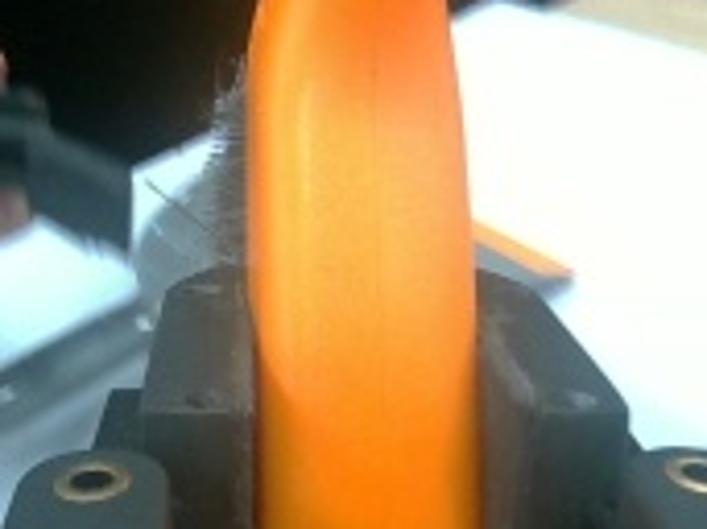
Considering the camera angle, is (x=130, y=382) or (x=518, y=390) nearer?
(x=518, y=390)

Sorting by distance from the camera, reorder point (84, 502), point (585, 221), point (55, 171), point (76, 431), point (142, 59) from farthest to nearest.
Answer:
point (142, 59)
point (585, 221)
point (76, 431)
point (55, 171)
point (84, 502)

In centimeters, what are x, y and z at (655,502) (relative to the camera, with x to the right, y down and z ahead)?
(2.4, 1.9, 7.2)

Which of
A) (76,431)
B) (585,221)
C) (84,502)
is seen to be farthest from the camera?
(585,221)

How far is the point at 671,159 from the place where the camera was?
16.70 inches

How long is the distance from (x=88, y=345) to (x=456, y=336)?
30.9 cm

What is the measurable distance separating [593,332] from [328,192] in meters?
0.27

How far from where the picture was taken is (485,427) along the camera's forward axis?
0.09 meters

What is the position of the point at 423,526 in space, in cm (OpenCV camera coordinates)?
(0.7, 2.5, 8.4)

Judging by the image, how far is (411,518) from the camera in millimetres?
84

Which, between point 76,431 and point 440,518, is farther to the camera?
point 76,431

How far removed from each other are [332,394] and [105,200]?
17.6cm

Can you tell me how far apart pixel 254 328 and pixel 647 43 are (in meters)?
0.47

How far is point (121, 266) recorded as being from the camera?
42.6 cm

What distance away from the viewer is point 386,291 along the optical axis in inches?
3.42

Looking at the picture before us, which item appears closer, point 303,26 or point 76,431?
point 303,26

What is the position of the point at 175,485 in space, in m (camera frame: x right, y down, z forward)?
(-0.016, 0.019, 0.077)

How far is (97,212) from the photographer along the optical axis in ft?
0.81

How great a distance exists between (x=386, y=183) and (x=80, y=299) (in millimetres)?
349

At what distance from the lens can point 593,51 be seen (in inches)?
20.48

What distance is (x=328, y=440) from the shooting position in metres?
0.09

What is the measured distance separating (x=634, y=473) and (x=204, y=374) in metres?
0.04

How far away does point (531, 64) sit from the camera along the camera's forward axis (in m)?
0.52
